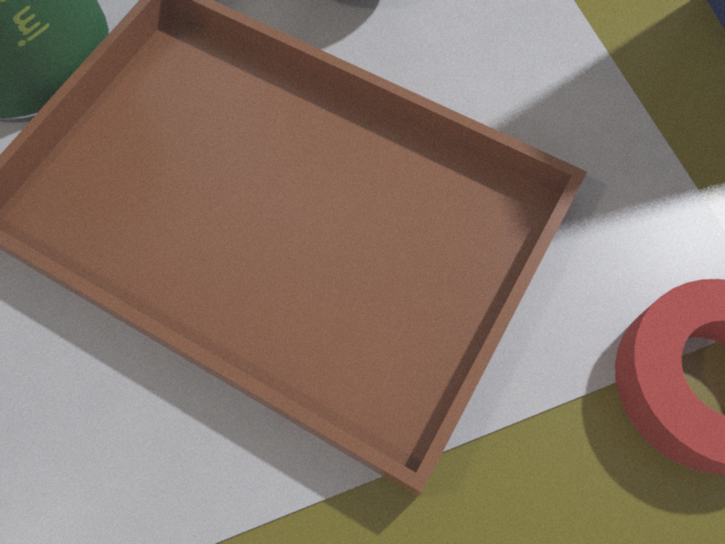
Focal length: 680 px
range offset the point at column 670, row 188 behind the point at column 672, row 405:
5 cm
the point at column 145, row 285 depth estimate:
25 cm
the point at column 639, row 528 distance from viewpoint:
22 cm
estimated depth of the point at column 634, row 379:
22 cm
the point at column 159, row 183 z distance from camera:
26 cm
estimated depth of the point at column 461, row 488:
22 cm
